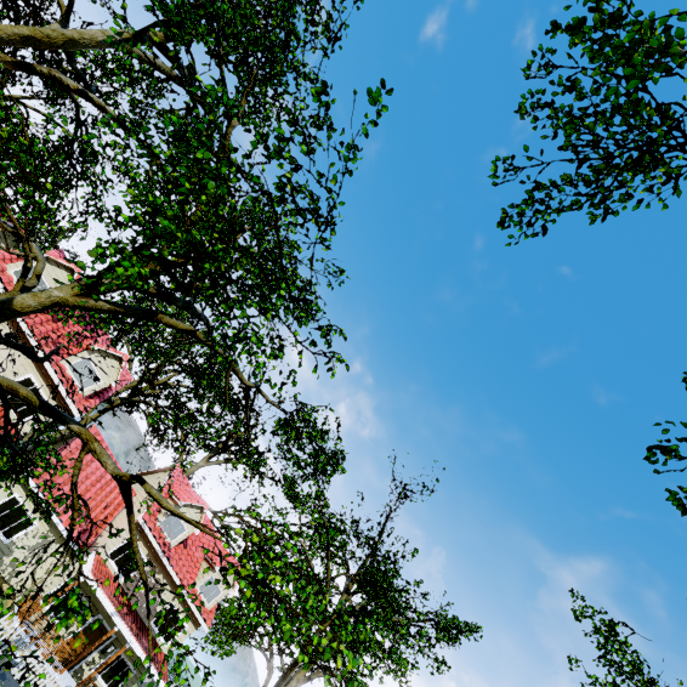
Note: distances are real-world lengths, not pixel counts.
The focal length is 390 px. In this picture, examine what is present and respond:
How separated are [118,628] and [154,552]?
3611mm

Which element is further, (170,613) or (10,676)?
(170,613)

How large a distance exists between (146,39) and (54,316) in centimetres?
1587

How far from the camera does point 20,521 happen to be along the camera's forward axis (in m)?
19.9

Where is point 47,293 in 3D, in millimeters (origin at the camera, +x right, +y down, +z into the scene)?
(-4950, -834, 6754)

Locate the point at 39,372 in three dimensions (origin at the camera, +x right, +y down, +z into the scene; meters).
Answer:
(-14.87, 1.44, 19.70)

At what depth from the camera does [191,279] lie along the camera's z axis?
6.63m

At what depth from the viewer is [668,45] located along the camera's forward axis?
6.38m

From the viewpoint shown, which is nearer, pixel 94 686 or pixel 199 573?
pixel 94 686

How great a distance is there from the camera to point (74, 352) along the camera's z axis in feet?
69.8

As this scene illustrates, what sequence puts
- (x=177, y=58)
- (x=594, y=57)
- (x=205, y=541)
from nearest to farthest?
(x=177, y=58), (x=594, y=57), (x=205, y=541)

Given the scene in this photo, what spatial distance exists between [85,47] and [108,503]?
24083 millimetres

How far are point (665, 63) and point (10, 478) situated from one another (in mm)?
15394

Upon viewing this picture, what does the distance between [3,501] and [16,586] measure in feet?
14.2

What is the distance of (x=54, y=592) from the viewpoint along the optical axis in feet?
65.2

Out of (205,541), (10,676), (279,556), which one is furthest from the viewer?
(205,541)

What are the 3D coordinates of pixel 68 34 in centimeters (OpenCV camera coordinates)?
(-1274, -1433, 1878)

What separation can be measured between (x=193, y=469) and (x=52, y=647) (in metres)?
19.3

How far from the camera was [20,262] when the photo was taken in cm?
1936

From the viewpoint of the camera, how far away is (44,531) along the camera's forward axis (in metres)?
20.4

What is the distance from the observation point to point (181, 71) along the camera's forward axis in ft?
84.2

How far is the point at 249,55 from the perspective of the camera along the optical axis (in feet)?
66.9
